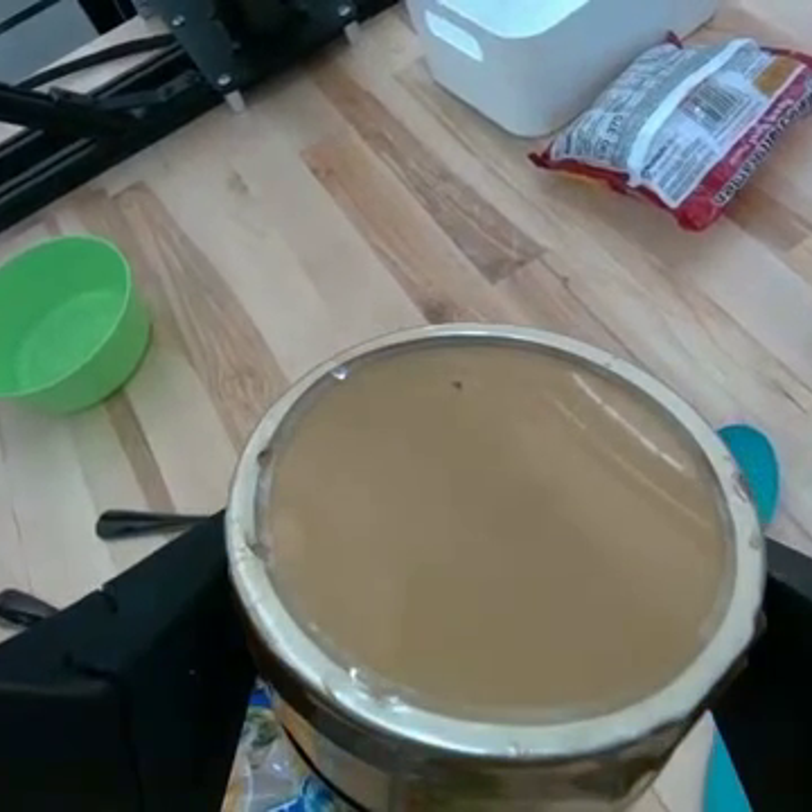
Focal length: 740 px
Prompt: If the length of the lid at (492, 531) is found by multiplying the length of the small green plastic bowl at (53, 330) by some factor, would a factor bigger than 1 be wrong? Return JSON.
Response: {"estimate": "yes"}

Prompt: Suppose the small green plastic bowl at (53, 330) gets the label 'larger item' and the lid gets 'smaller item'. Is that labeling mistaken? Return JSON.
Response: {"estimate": "no"}

